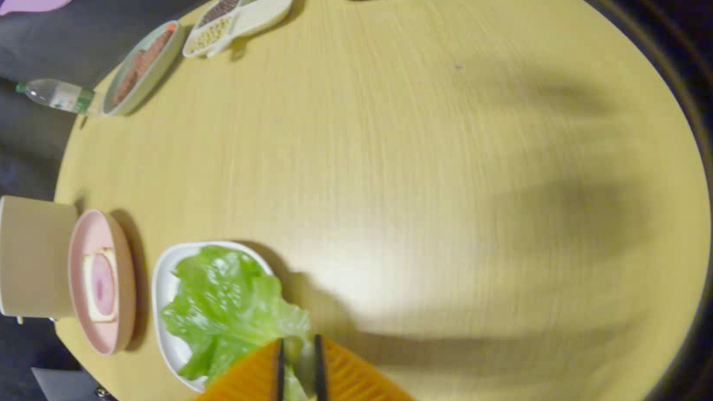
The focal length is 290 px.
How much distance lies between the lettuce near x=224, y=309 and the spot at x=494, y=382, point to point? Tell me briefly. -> ~17.5 cm
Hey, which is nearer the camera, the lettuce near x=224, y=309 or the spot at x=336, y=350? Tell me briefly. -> the spot at x=336, y=350
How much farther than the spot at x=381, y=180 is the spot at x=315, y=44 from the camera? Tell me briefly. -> About 4.7 cm further away.
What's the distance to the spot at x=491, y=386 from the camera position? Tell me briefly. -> Around 11.6 cm.
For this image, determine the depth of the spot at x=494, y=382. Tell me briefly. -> Approximately 11.6 cm.
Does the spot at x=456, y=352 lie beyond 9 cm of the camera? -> Yes.
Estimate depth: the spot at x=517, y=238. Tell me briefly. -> Close to 13.6 cm.
